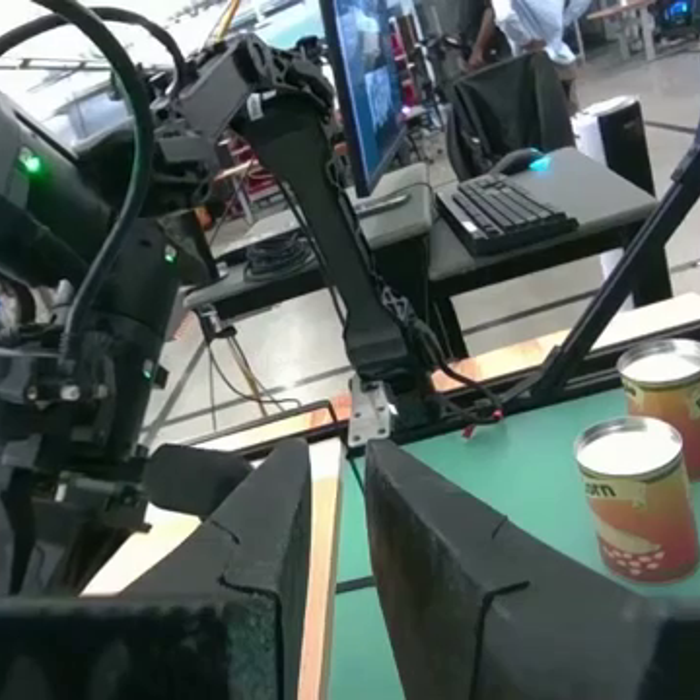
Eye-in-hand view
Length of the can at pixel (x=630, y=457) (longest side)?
Approximately 0.115 m

